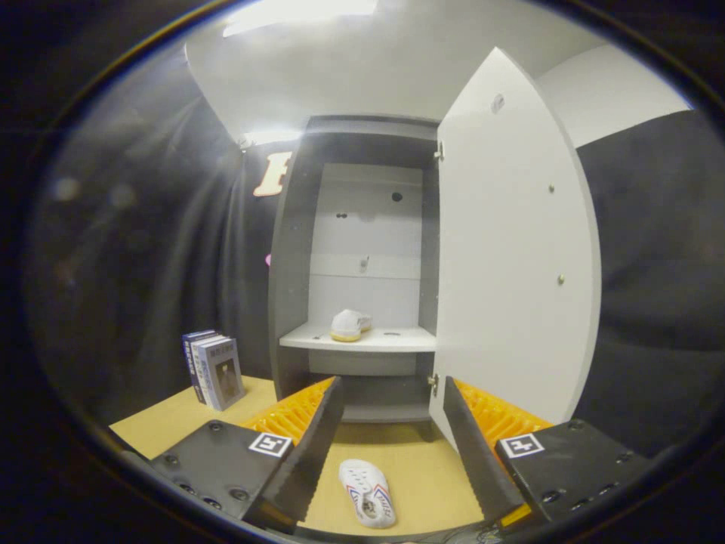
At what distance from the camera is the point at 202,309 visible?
966 millimetres

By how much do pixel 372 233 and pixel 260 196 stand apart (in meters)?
0.709

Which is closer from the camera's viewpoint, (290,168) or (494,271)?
(494,271)

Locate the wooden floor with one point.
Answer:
(171,419)

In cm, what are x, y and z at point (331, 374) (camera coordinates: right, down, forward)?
(-11.0, 36.7, 72.1)

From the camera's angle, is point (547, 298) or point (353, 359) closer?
point (547, 298)

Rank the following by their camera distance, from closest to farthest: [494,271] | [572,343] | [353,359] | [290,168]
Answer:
1. [572,343]
2. [494,271]
3. [290,168]
4. [353,359]

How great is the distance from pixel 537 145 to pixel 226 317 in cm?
125.1

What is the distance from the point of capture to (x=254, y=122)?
1.922 meters

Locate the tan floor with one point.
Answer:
(420, 468)

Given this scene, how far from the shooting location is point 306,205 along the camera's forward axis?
25.67 inches

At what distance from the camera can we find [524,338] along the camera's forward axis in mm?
216

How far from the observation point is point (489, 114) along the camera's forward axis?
10.74 inches

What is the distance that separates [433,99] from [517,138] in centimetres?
214.7

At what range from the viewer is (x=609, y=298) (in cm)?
58.9

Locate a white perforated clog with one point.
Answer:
(366,493)

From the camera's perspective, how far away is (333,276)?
762 mm

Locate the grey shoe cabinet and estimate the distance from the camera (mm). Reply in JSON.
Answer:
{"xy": [291, 264], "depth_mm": 574}

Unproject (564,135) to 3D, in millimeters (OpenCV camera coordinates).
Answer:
(192, -166, 147)

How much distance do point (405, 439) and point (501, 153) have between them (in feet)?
2.416

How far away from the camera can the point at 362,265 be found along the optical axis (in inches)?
30.03
